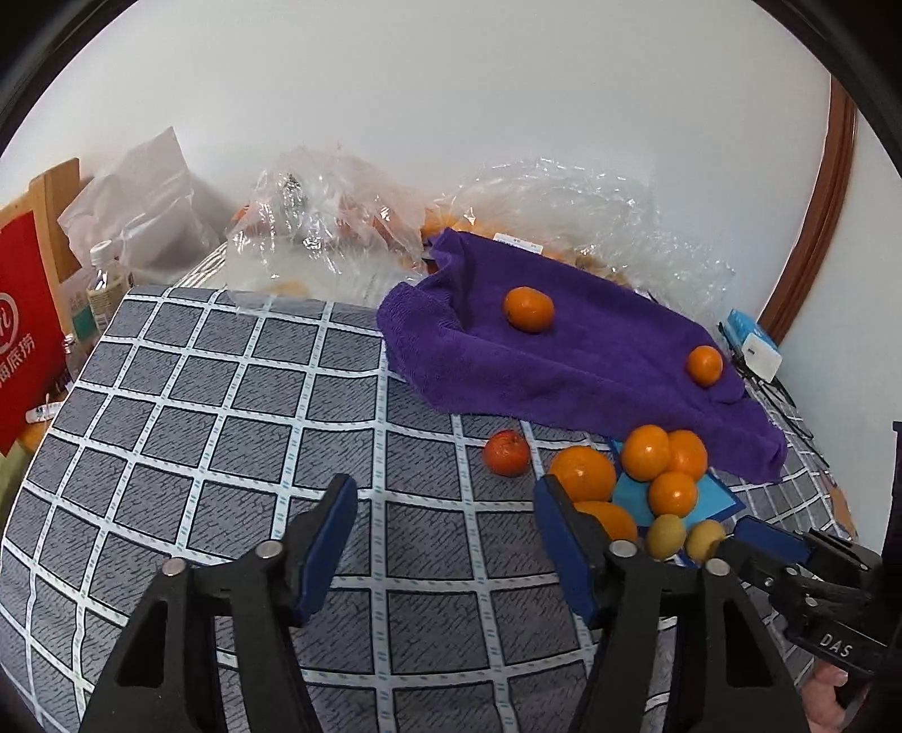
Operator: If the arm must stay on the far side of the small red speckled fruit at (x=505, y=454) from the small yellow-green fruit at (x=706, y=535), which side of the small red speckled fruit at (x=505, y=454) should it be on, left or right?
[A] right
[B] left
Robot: B
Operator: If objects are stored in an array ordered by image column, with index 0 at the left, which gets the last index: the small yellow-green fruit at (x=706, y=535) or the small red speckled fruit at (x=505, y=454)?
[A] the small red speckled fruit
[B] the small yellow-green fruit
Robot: B
